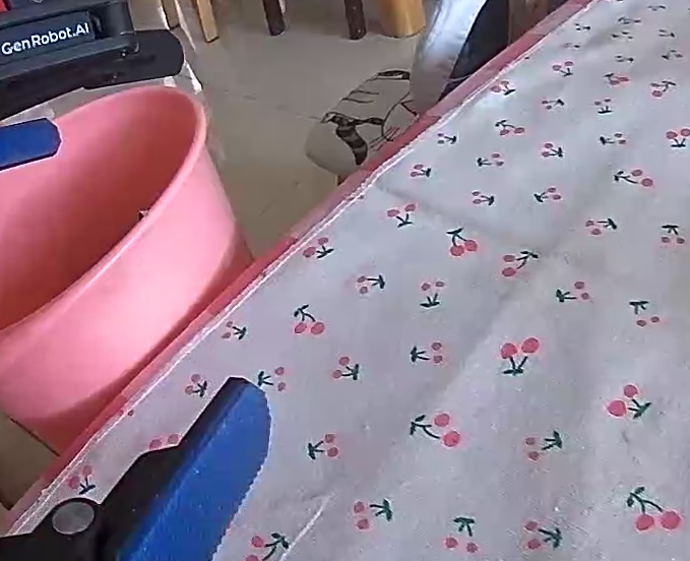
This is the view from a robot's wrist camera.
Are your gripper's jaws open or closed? Open
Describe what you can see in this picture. Blue-tipped gripper jaws are by a table covered with a pale cherry-print cloth, with a pink bin beside it and some furniture legs on the tiled floor behind.
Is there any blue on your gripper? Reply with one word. Yes
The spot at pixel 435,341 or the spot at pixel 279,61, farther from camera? The spot at pixel 279,61.
